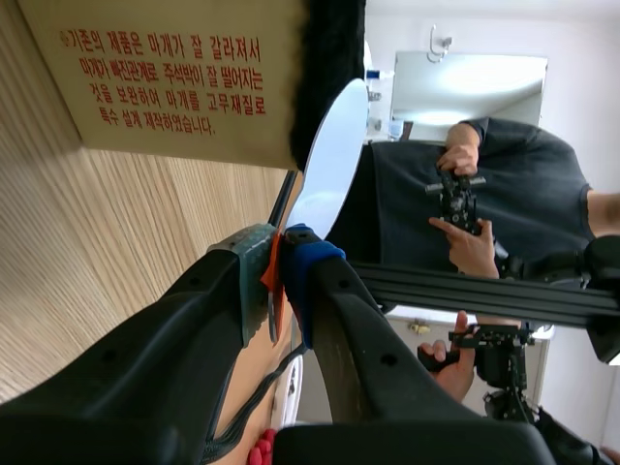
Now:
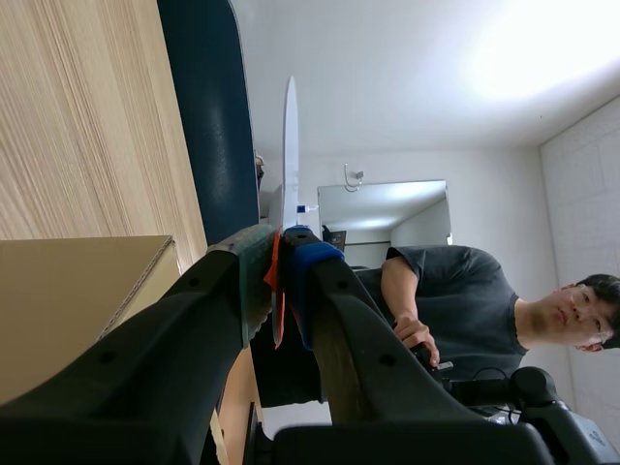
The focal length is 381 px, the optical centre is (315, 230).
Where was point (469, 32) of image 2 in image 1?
out of view
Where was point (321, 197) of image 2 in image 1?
[398, 65]
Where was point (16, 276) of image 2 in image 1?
out of view
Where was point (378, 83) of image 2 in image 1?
out of view
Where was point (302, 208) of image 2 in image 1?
[376, 72]
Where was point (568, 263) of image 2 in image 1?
out of view
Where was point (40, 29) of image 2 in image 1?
out of view
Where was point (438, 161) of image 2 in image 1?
[545, 33]
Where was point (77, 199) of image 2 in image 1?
out of view
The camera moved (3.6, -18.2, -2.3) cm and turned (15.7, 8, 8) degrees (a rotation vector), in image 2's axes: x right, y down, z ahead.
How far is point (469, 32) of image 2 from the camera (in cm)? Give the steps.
Match in image 1: out of view, so can't triangulate
Depth by eye ~ 150.2 cm
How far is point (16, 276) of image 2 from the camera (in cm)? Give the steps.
Match in image 1: out of view, so can't triangulate
Depth by eye ~ 14.8 cm
